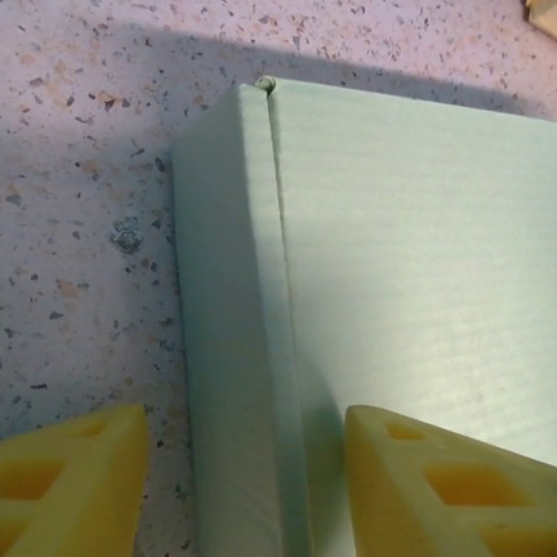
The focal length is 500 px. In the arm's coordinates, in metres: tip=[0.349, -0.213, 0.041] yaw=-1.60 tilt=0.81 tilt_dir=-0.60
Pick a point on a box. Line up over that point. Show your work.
Box: pixel (436, 263)
Going straight down, the gripper lands at: (244, 431)
Offset right in the image: about 0.043 m
Offset up in the image: about 0.034 m
Image right, in the arm's axes = (cos(yaw), sin(yaw)) = (cos(-1.60), sin(-1.60)) = (-0.029, -1.000)
Image up, in the arm's axes = (-sin(yaw), cos(yaw)) = (1.000, -0.029)
Move = offset right * image right + offset up * image up = 0.043 * (-0.029, -1.000) + 0.034 * (1.000, -0.029) = (0.033, -0.044) m
Goal = tip + move = (0.349, -0.213) + (0.033, -0.044) = (0.382, -0.257) m
Length of the move = sqrt(0.033^2 + (-0.044)^2) = 0.055 m
Already lined up (within 0.02 m)? 0.055 >= 0.02, so no
